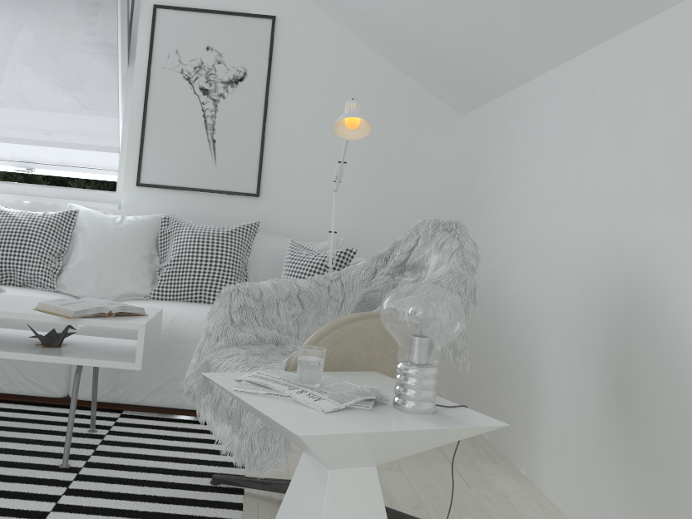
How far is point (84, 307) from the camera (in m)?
2.663
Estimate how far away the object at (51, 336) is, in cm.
272.1
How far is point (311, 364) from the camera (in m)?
1.674
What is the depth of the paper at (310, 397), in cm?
170.7
